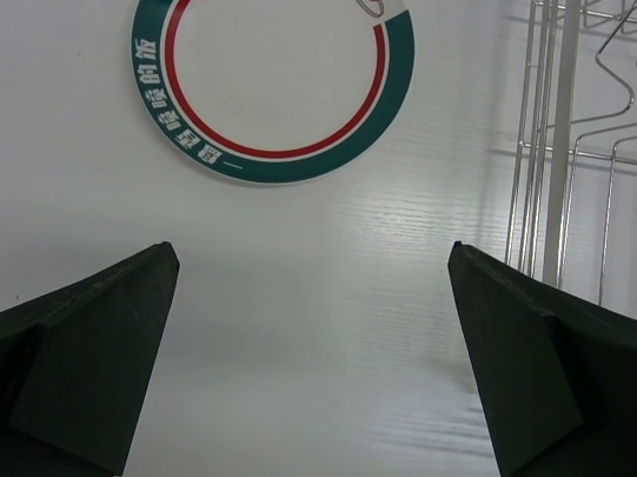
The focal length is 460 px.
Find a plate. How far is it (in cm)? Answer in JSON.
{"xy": [273, 31], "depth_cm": 34.0}
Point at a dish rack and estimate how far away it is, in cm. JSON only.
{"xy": [608, 205], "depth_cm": 35.0}
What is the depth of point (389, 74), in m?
0.337
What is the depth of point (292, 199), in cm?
33.4
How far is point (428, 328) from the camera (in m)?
0.333
